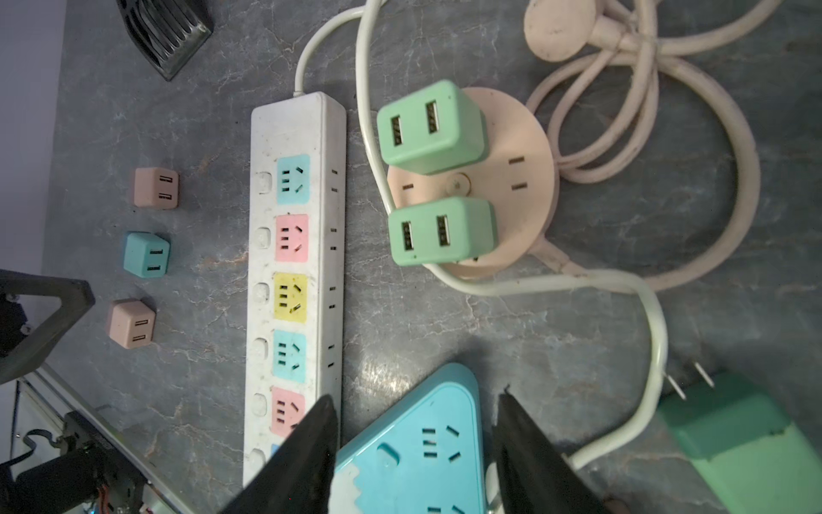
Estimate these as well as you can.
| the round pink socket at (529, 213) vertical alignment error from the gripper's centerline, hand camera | 3.8cm up |
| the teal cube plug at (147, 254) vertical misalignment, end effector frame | 5.6cm down |
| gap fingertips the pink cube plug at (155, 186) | 37.0cm |
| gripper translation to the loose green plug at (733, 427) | 14.2cm right / 3.4cm down / 2.0cm forward |
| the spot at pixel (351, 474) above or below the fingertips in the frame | below |
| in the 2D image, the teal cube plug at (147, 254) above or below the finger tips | above |
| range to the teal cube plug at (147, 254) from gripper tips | 37.1cm |
